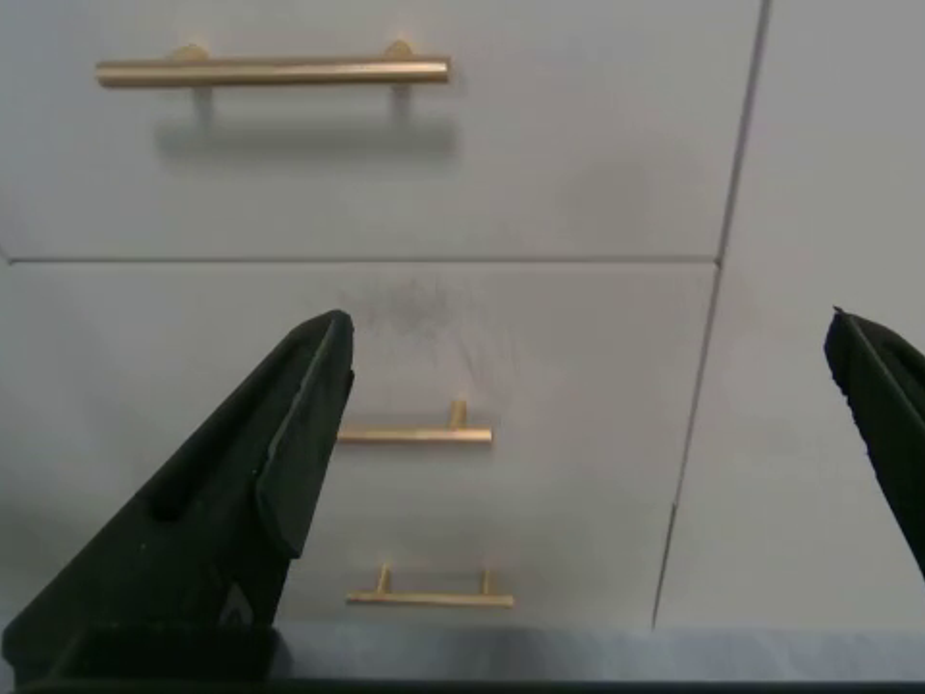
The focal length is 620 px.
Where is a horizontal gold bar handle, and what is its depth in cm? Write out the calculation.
Location: (185, 70)
Edges: (97, 68), (449, 61)
Span in pixels = √((449 - 97)² + (68 - 61)²) = 352 px
Real span ≈ 13.8 cm
Distance = focal length · real span / span in pixels = 620 · 13.8 / 352 = 24.3 cm
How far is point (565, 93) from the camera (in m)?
0.268
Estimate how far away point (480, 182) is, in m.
0.298
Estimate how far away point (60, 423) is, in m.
0.440
